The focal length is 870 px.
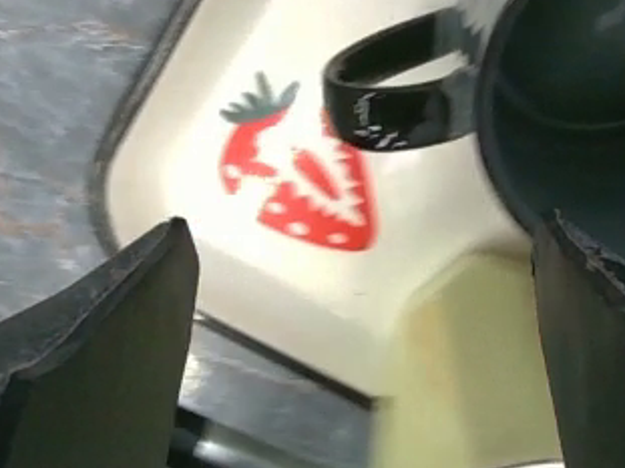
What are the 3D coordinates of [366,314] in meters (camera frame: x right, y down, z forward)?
(0.020, 0.028, 0.312)

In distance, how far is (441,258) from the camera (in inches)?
11.79

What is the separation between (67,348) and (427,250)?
21.6cm

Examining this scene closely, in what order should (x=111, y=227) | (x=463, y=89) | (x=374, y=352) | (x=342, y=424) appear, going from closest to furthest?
(x=463, y=89) → (x=111, y=227) → (x=374, y=352) → (x=342, y=424)

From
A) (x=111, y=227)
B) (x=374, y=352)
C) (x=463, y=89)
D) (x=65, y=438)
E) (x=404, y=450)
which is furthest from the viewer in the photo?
(x=374, y=352)

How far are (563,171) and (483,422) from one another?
0.237ft

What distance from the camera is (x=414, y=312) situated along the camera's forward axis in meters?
0.294

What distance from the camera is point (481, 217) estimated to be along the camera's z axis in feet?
0.956

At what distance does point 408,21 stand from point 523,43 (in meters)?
0.035

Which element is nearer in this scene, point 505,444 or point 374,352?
point 505,444

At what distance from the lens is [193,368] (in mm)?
335

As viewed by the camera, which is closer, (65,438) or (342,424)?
(65,438)

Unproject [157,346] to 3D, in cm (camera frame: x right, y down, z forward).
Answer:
(-2.1, 1.5, 12.5)

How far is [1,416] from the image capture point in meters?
0.076

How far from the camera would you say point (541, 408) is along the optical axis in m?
0.211

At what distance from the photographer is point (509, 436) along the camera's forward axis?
205 millimetres

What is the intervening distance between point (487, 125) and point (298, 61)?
97mm

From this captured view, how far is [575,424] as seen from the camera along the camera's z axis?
12.3cm

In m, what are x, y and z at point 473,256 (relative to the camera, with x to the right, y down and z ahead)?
(0.055, 0.007, 0.295)

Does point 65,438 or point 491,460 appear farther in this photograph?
point 491,460

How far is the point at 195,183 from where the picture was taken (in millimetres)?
290

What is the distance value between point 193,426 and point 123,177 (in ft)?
0.382

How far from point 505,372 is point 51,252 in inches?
6.63
